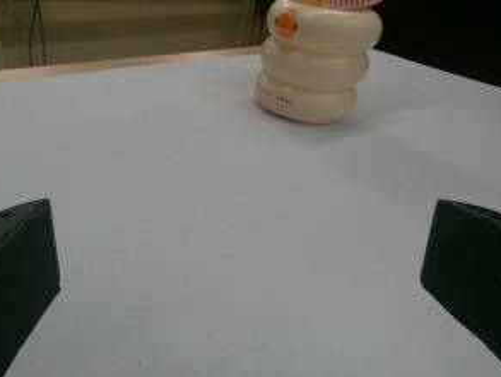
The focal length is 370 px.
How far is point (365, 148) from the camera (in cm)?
33.2
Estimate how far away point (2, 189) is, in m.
0.230
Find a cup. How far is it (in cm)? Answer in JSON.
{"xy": [312, 69], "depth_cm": 32.6}
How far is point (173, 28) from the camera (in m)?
1.679
